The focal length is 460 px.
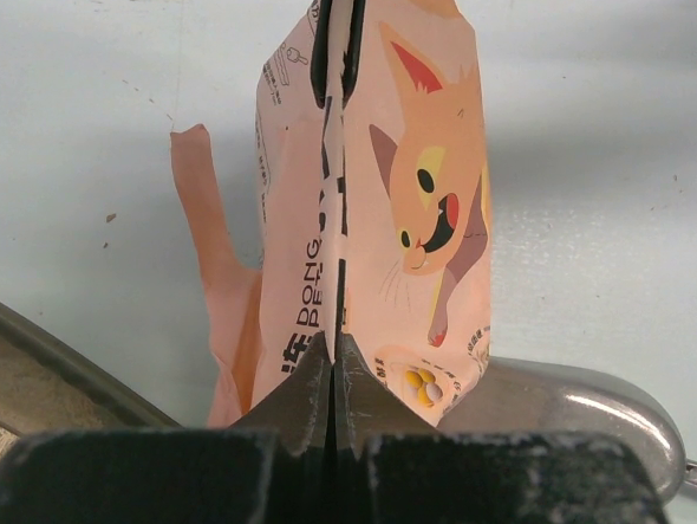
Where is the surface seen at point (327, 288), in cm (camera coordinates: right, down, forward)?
(-0.6, 0.7, 12.8)

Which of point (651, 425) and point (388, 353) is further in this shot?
point (651, 425)

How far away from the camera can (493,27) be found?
1.040 ft

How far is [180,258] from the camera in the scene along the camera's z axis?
0.311 m

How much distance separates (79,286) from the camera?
31.4 cm

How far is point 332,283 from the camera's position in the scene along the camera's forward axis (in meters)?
0.127

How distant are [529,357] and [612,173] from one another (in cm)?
13.0

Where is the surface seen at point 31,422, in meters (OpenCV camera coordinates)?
(-0.148, 0.075, 0.210)

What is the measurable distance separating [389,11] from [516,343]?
0.206 metres

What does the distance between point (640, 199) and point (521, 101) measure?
98mm

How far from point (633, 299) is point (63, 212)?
1.265 feet

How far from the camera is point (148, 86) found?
0.332m

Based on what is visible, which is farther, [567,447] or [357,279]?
[357,279]

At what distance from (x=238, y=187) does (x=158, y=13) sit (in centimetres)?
14.9

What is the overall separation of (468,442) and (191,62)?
0.358 m

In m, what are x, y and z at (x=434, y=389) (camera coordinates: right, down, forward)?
(0.032, 0.047, 0.169)

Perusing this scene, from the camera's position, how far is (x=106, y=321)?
30.9 centimetres

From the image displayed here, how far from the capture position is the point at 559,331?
0.286 m

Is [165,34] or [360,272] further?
[165,34]

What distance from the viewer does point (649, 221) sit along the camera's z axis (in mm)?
291

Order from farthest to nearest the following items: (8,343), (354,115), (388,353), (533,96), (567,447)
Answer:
(533,96) → (8,343) → (388,353) → (354,115) → (567,447)

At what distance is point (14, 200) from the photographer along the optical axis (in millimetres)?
327

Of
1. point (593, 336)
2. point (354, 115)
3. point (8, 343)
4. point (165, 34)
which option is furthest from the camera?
point (165, 34)
